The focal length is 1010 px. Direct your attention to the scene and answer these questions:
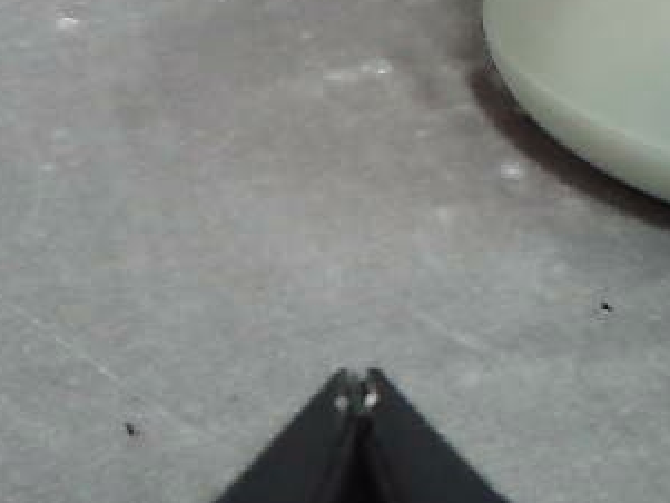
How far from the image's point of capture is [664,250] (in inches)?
13.11

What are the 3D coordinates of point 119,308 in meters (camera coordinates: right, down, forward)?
(-0.066, 0.017, 0.310)

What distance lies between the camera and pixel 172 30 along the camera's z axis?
18.22 inches

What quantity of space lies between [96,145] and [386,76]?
126 mm

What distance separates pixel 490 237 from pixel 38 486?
0.534 feet

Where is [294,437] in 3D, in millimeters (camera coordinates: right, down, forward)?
(-4, 20, 111)

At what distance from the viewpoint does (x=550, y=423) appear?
0.27 metres

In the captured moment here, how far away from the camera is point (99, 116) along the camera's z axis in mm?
400

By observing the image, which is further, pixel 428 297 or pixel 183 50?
pixel 183 50

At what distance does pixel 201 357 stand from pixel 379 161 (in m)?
0.12

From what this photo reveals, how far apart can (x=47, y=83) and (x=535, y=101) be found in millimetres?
201

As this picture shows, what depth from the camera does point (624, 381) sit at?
0.938ft

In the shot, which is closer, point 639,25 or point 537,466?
point 537,466

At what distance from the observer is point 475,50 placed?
1.469 feet

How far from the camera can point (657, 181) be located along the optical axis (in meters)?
0.33

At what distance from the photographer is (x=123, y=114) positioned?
401 millimetres

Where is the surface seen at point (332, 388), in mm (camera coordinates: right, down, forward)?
(0, 17, 124)

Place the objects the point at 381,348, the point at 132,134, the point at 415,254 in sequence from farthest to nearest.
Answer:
the point at 132,134 > the point at 415,254 > the point at 381,348

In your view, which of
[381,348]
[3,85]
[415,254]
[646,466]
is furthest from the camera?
[3,85]

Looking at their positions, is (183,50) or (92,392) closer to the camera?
(92,392)

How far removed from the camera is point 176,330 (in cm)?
30.2

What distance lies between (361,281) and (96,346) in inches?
3.27
